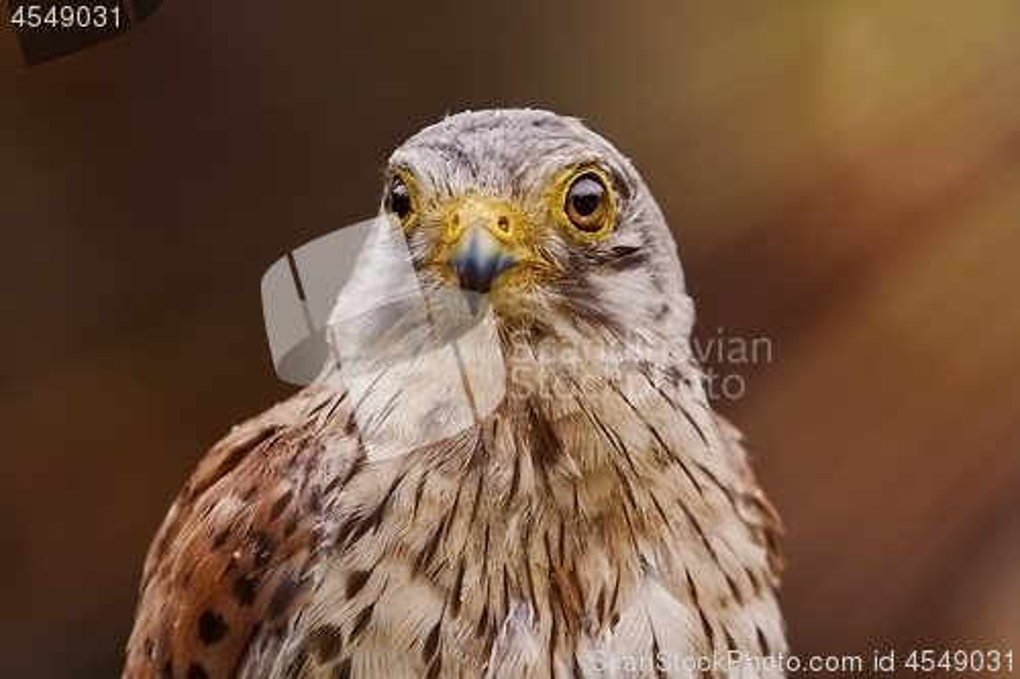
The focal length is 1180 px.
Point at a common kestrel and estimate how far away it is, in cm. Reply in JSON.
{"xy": [502, 490], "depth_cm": 16.3}
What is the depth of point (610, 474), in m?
0.166
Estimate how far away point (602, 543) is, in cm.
16.6
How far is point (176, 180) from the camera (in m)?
0.193
